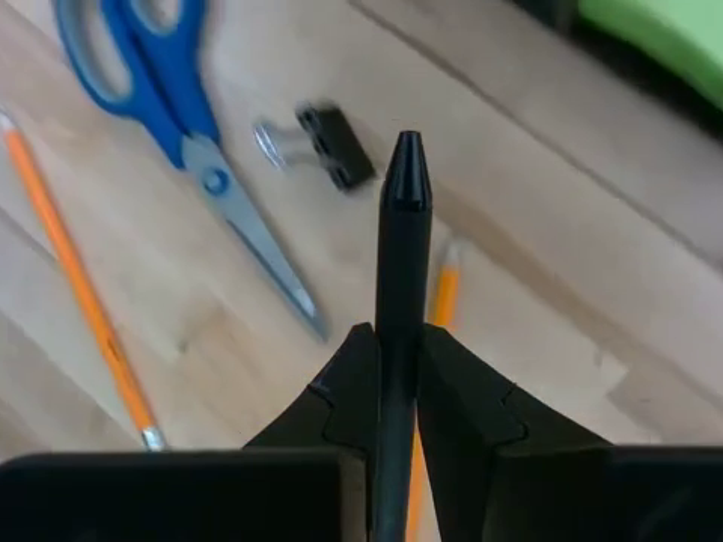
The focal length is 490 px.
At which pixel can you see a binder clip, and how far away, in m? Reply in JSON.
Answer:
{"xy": [326, 143], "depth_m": 0.176}

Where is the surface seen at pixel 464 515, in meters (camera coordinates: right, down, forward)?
(0.015, 0.036, 0.071)

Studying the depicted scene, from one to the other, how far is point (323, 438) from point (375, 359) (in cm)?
2.8

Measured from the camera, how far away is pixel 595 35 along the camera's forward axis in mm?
163

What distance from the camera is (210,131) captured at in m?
0.202

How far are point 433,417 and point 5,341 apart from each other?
26.6 cm

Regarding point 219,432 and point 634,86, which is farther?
point 219,432

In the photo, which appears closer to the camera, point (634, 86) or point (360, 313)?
point (634, 86)

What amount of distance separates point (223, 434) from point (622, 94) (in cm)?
21.2

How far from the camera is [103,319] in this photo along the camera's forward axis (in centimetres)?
23.6

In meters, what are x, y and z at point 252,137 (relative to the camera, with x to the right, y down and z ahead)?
(-0.045, -0.055, 0.203)

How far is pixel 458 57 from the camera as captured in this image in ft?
0.578

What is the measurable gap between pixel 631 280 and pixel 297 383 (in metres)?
0.136

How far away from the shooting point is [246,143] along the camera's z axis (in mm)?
204

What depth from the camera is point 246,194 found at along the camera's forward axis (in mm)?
206

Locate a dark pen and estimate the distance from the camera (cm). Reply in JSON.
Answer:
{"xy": [401, 286], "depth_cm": 9.7}

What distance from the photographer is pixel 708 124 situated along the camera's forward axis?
0.157m

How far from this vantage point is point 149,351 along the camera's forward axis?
23.2 centimetres
